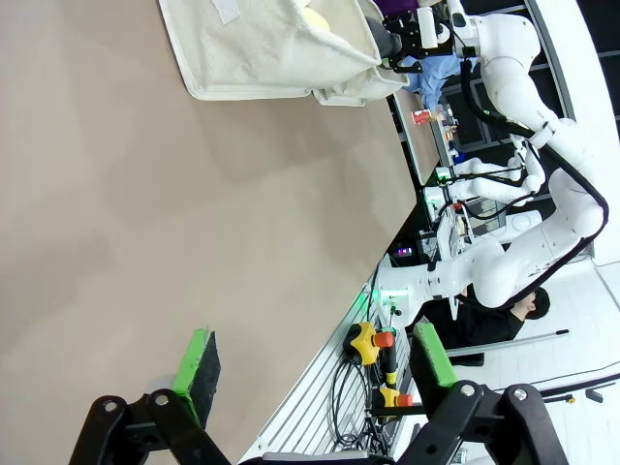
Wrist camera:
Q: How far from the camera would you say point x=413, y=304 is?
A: 1005 millimetres
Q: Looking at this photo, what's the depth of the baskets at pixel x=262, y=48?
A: 277 millimetres
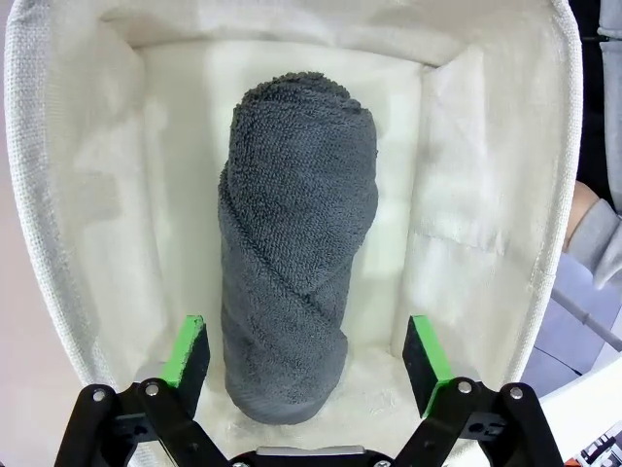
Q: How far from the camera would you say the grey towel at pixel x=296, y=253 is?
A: 159 millimetres
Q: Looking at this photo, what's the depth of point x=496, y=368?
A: 189 millimetres
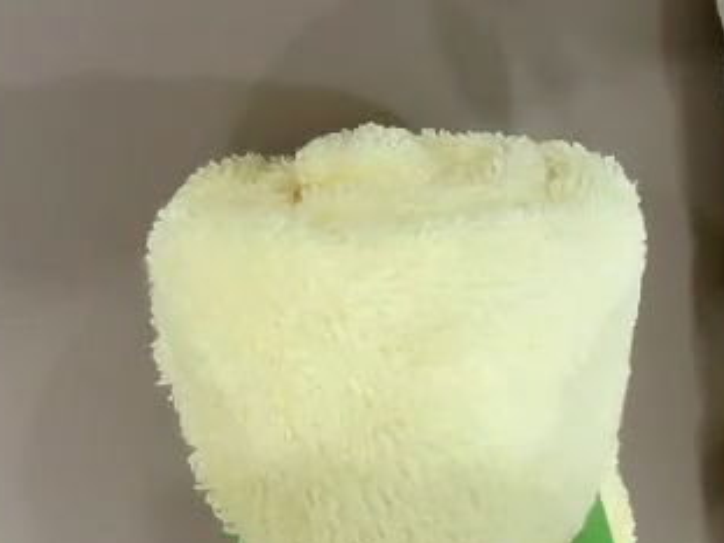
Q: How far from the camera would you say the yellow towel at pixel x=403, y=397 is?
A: 96 millimetres
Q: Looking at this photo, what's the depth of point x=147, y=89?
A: 147 millimetres
